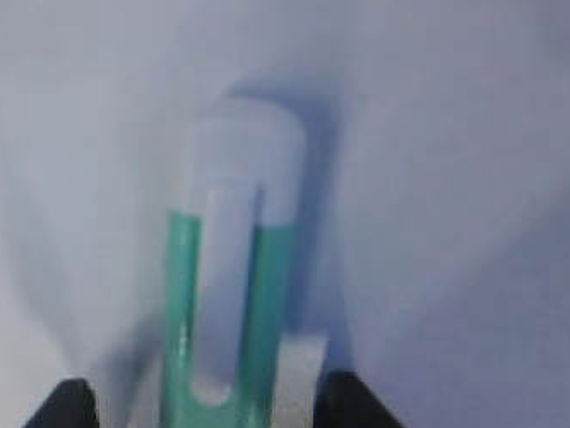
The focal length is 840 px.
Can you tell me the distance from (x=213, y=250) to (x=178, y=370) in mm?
19

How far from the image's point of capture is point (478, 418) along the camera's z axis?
119mm

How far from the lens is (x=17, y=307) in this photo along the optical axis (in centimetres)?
12.0

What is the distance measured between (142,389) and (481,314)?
5.0cm

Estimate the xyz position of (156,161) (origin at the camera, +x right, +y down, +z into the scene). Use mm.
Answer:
(-17, -7, 108)

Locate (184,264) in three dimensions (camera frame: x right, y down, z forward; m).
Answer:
(-0.012, 0.006, 0.101)

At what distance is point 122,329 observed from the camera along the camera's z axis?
0.392 feet

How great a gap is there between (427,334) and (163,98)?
0.154ft

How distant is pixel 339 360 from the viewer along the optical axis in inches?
4.62

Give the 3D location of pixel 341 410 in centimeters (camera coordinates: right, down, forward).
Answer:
(0.7, 2.4, 10.4)

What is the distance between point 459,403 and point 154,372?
43 mm

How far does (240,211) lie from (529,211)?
0.04 meters

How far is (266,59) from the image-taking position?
0.334 feet

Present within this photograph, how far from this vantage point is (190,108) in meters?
0.10

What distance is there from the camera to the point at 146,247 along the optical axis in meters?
0.11

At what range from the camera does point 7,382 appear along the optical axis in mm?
126

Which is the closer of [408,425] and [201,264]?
[201,264]

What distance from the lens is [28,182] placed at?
112 mm
